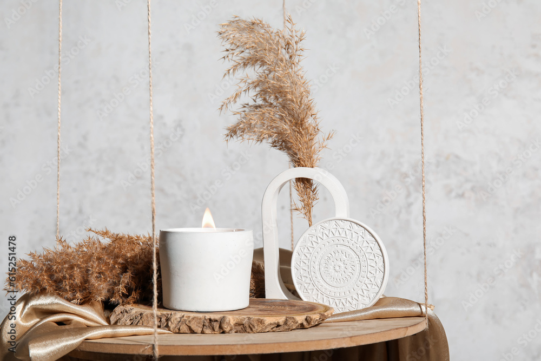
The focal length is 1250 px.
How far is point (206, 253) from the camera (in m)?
1.18
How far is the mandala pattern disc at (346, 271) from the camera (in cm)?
126.1
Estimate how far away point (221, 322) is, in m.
1.16
